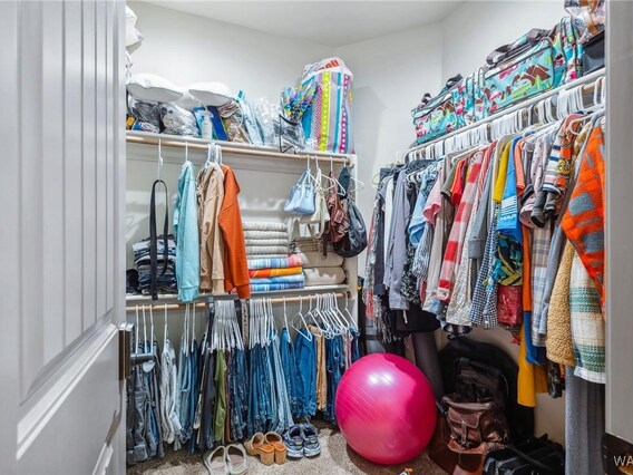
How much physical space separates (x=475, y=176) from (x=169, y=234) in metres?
1.86

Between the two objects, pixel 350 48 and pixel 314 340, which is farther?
pixel 350 48

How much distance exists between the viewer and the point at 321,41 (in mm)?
2898

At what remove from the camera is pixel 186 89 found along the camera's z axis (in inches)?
83.4

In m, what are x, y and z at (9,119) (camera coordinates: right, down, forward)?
(-0.27, -0.10, 0.29)

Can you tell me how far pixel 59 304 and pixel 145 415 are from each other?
1.92 metres

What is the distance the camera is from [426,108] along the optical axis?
2.28m

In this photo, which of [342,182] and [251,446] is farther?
[342,182]

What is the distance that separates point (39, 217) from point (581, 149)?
52.7 inches

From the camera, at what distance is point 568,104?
52.4 inches

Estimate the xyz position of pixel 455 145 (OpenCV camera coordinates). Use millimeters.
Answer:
(836, -554, 2003)

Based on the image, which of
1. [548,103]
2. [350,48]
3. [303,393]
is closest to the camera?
[548,103]

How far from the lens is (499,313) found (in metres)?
1.30

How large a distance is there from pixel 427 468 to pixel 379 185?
1.70 m

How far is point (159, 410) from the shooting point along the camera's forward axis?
1961 mm

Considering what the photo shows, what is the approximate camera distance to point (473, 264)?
55.8 inches

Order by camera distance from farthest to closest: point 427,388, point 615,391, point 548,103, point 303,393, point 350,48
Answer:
point 350,48 > point 303,393 > point 427,388 > point 548,103 > point 615,391

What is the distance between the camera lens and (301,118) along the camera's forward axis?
258cm

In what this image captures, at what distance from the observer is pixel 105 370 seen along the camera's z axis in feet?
2.06

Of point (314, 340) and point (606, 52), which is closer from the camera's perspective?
point (606, 52)

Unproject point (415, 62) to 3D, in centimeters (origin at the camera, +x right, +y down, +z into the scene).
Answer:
(80, -141, 270)

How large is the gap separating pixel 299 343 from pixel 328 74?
1995mm

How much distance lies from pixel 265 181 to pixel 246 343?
1.23m
